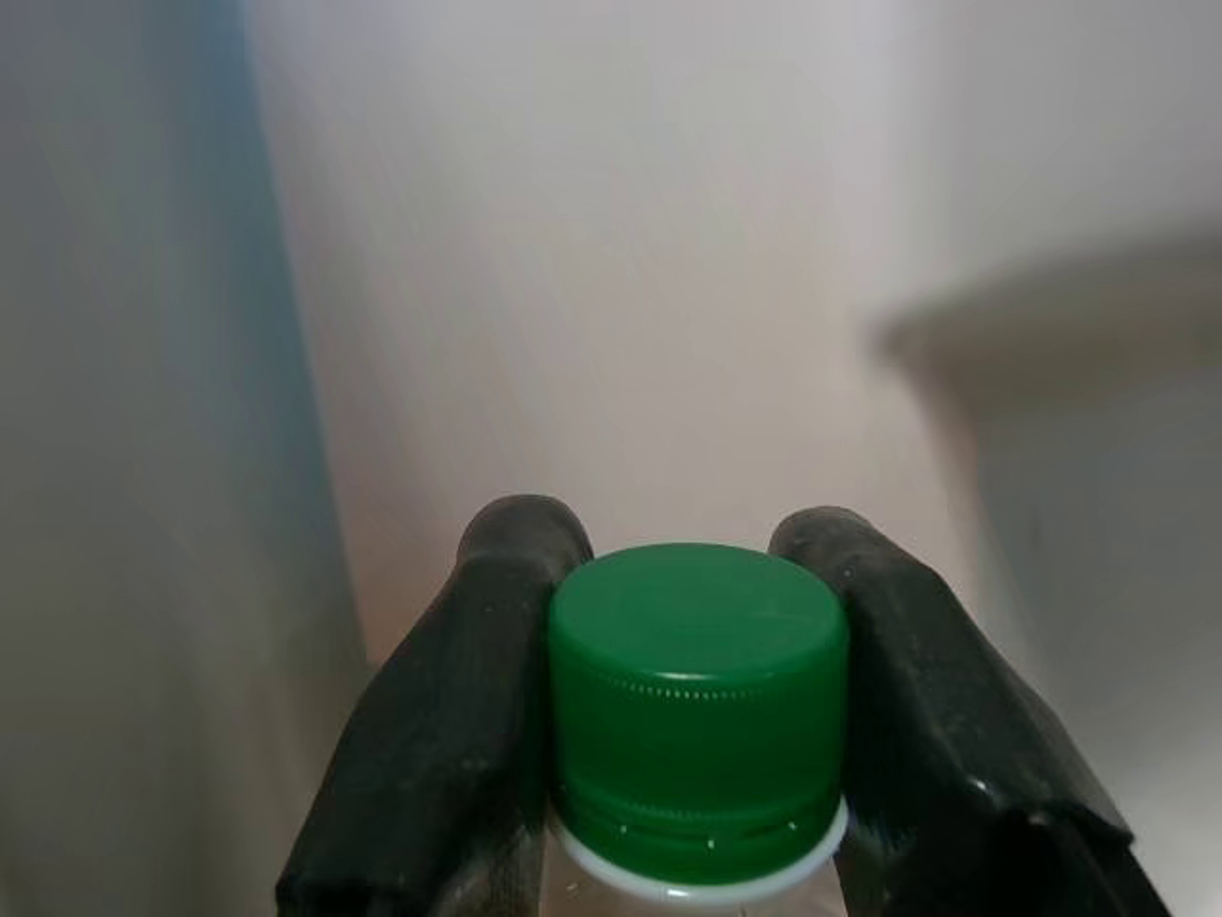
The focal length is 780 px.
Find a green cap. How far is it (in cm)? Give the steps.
Location: (701, 654)
Edge pixels: (554, 714), (844, 714)
Size in the image = 844 - 554 = 290 px
Physical size ≈ 2.4 cm
Distance = focal length · physical size / size in the image = 780 · 2.4 / 290 = 6.5 cm
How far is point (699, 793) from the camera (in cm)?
6.1
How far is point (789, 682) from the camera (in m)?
0.06
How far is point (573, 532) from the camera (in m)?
0.10
